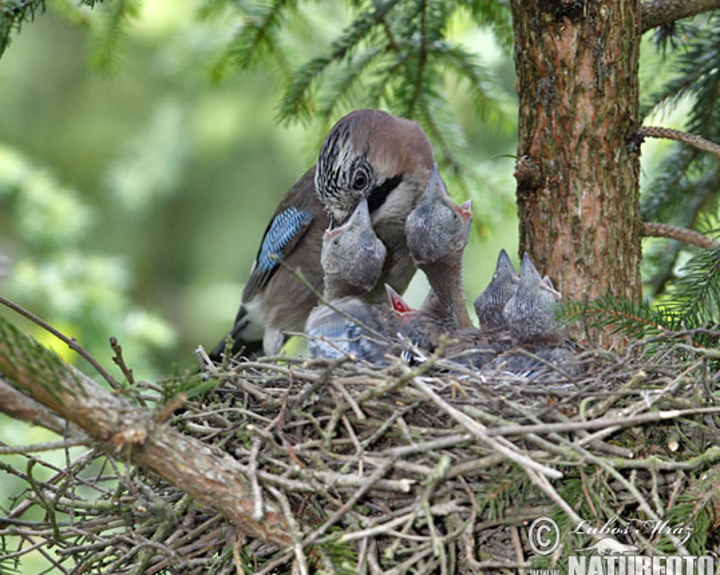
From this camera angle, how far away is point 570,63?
201 inches

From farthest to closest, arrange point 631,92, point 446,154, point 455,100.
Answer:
1. point 455,100
2. point 446,154
3. point 631,92

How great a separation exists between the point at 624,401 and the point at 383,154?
108 inches

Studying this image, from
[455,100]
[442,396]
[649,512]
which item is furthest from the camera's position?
[455,100]

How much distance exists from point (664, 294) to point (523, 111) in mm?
1631

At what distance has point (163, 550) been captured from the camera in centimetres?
405

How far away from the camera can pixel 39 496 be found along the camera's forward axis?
3.97 metres

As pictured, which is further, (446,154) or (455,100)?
(455,100)

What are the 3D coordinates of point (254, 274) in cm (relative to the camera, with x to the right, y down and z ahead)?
(-45, -5, 809)

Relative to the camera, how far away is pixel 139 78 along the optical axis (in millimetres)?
13791

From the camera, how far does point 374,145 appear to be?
6.66m

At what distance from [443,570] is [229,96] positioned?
9029mm

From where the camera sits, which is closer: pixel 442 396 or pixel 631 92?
pixel 442 396

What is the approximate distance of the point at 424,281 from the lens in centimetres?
973

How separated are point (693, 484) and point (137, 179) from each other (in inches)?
318

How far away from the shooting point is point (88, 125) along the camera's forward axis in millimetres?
13405

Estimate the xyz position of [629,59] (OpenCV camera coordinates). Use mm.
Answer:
(735, -622, 5097)

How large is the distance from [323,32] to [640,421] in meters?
5.18

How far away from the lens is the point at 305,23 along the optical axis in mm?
8183

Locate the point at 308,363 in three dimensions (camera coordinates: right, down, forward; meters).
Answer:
(-0.11, 0.17, 4.18)

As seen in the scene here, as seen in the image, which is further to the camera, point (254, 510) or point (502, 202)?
point (502, 202)

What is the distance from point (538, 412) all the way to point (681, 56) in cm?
260

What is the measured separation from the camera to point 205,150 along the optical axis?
41.2ft
